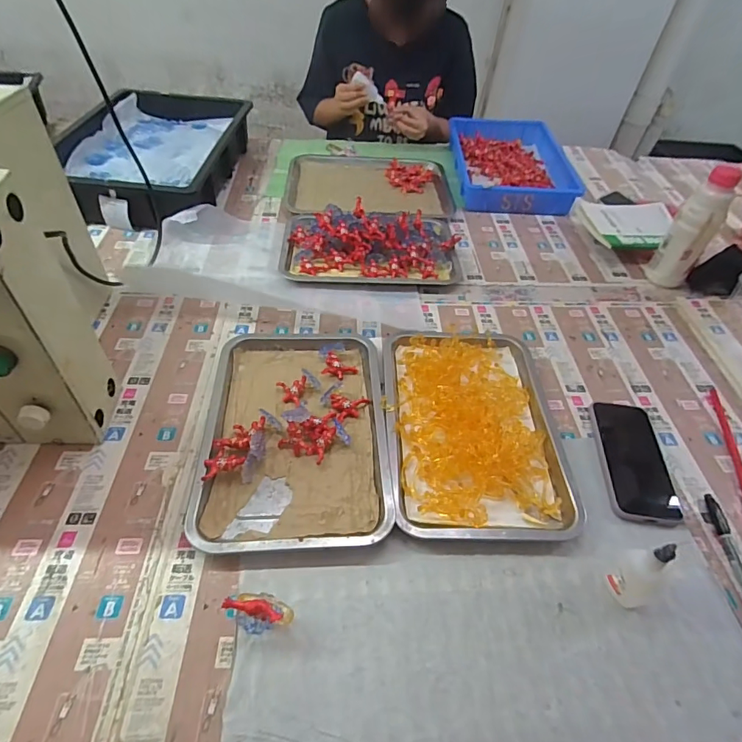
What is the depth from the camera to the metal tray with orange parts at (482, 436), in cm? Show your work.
Opposite edges: (482, 335), (482, 541)
True size across the line of sight ≈ 25.5 cm
Size in the image = 541 - 335 = 206 px
Focal length ≈ 450 px
Distance from the camera = focal length * true size / size in the image = 450 * 25.5 / 206 = 55.7 cm
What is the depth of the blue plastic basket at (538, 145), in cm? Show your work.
Opposite edges: (455, 171), (576, 171)
True size across the line of sight ≈ 28.6 cm
Size in the image = 576 - 455 = 121 px
Distance from the camera = focal length * true size / size in the image = 450 * 28.6 / 121 = 106.4 cm
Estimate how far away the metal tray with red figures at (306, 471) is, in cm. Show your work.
Opposite edges: (289, 335), (288, 550)
True size across the line of sight ≈ 26.1 cm
Size in the image = sqrt((289 - 288)^2 + (550 - 335)^2) = 215 px
Distance from the camera = focal length * true size / size in the image = 450 * 26.1 / 215 = 54.6 cm
